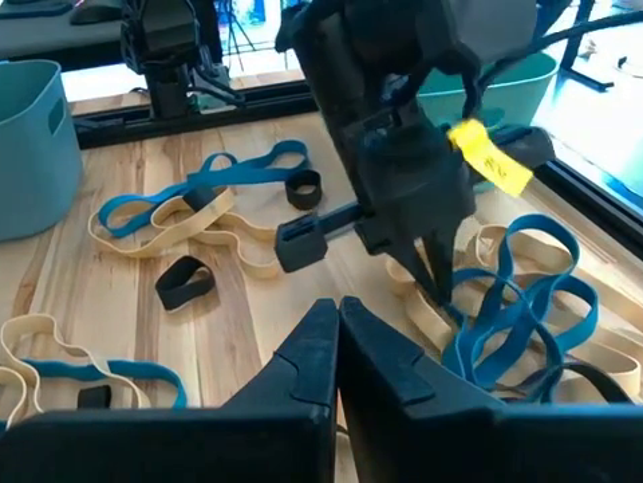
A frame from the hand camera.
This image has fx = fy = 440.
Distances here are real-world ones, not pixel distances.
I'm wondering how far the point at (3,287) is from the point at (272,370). ~39.6 cm
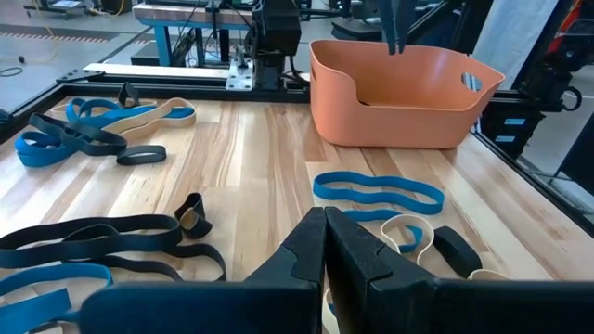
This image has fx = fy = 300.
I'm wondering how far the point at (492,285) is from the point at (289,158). ~39.6 cm
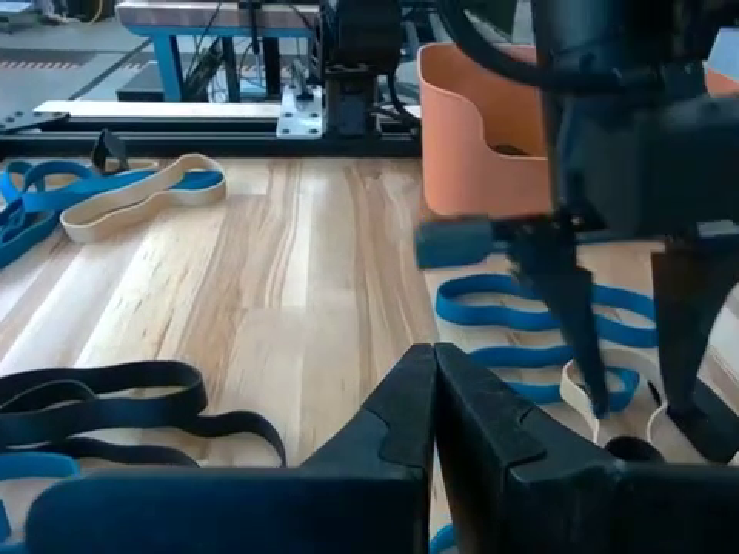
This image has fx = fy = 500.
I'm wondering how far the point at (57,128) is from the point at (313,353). ~46.0 cm
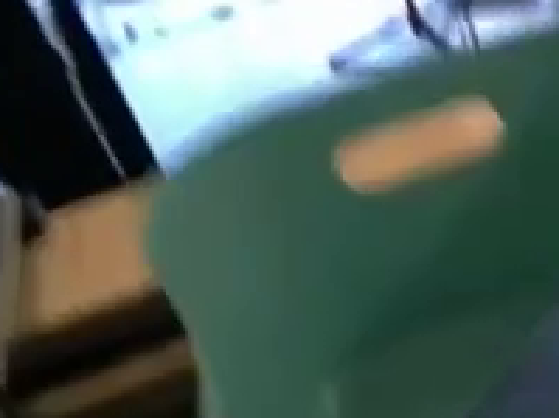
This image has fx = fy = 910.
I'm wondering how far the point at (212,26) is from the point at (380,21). ~50.4 cm
